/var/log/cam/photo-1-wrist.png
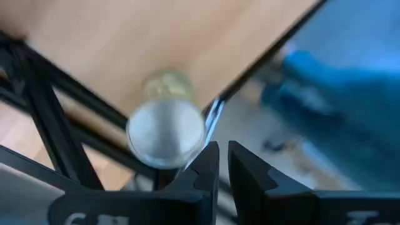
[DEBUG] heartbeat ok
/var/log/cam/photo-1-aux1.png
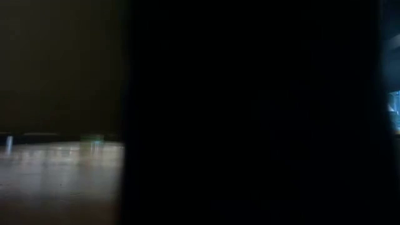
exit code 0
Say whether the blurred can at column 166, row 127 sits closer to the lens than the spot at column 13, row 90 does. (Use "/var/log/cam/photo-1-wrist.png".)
Yes
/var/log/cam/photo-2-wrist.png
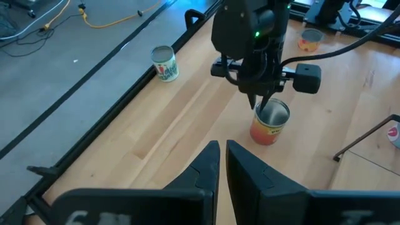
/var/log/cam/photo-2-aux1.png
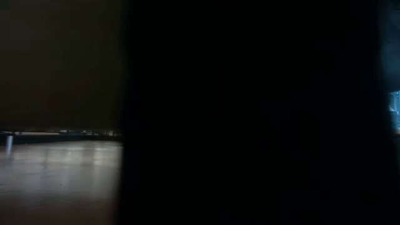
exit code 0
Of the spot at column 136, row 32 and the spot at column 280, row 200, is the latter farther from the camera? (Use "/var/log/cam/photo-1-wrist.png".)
No
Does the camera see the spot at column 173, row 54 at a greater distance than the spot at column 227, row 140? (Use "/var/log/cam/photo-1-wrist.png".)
No
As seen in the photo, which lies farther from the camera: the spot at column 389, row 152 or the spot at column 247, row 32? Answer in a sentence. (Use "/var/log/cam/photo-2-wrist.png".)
The spot at column 389, row 152 sits farther back.
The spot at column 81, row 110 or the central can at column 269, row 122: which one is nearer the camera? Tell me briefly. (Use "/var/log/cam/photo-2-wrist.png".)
Going with the central can at column 269, row 122.
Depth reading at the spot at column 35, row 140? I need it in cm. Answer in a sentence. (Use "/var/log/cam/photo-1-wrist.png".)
The depth is 29.4 cm.
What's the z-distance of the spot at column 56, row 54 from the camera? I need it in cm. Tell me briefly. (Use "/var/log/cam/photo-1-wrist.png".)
Somewhere near 22.1 cm.
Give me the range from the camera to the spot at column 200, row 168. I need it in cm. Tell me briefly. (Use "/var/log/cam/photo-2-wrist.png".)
7.2 cm or so.
